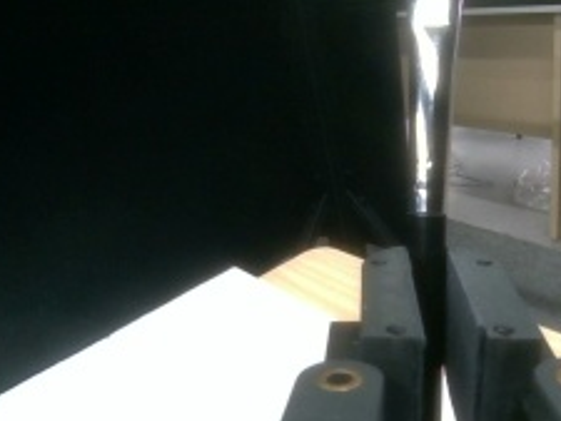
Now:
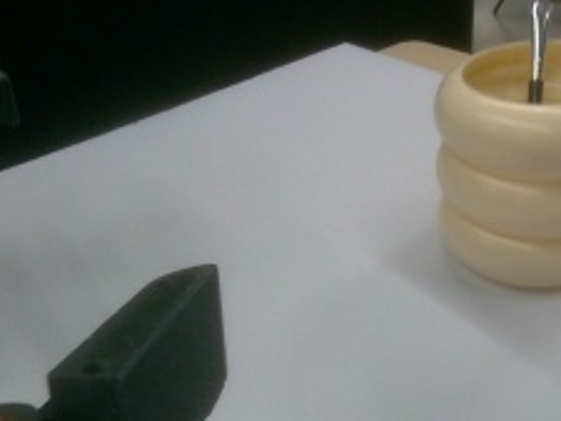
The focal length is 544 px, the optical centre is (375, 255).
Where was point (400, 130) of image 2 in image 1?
out of view
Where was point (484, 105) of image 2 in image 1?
out of view
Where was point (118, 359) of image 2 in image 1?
on the gripper
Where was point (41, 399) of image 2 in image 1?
out of view
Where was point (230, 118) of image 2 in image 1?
out of view
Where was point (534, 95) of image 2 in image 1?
out of view
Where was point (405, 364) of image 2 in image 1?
out of view
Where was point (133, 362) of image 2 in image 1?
on the gripper
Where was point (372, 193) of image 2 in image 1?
out of view
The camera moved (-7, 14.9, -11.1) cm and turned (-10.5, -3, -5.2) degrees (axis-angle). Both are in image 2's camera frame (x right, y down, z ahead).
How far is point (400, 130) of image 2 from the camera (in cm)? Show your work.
In image 1: out of view, so can't triangulate
Estimated depth ≈ 43.4 cm
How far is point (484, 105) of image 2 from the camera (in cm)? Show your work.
In image 1: out of view, so can't triangulate
Estimated depth ≈ 23.4 cm
